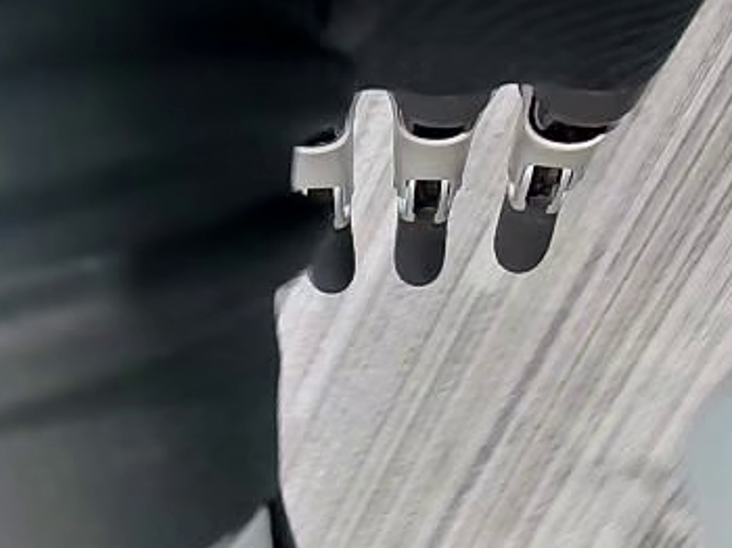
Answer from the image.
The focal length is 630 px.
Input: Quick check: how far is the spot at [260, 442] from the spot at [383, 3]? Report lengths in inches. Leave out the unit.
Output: 1.9
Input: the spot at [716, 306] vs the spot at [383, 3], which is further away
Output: spot at [716, 306]
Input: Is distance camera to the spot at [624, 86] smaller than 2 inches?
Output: No.
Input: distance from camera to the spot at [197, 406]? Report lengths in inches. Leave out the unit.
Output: 2.3
